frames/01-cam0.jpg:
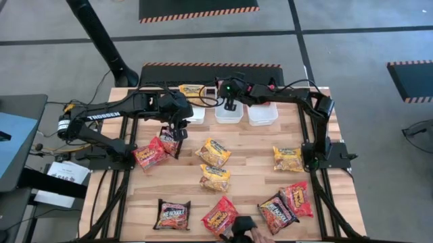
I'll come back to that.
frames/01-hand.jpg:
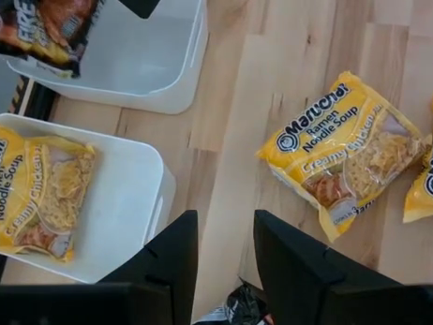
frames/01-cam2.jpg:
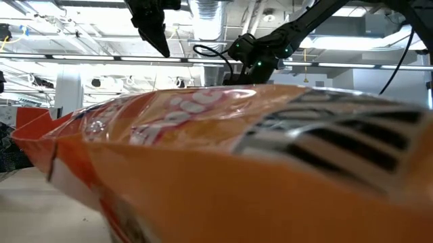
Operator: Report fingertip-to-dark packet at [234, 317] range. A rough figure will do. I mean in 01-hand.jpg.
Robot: 171 mm
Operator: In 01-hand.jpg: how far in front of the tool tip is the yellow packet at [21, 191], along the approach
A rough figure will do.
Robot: 175 mm
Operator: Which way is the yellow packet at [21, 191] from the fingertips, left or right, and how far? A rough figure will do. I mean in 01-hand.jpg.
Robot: left 183 mm
